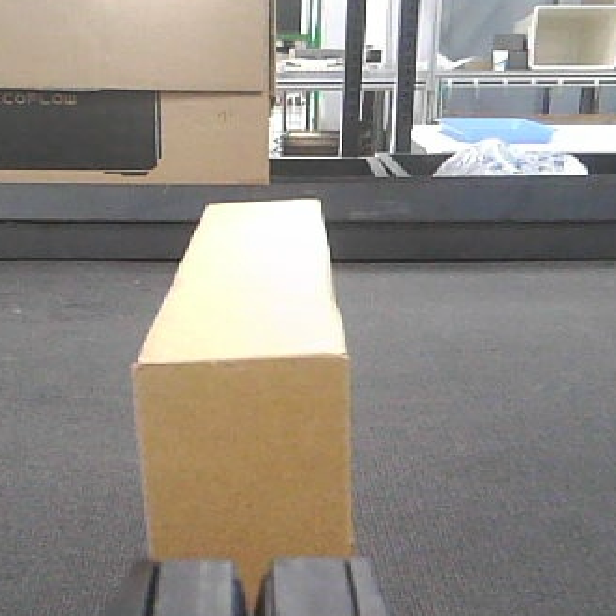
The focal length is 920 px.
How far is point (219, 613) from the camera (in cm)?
9.7
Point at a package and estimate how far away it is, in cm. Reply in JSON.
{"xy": [241, 400], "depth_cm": 22.9}
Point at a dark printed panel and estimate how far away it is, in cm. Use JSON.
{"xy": [34, 133], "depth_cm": 92.1}
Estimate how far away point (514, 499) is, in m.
0.465
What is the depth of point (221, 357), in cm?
22.7
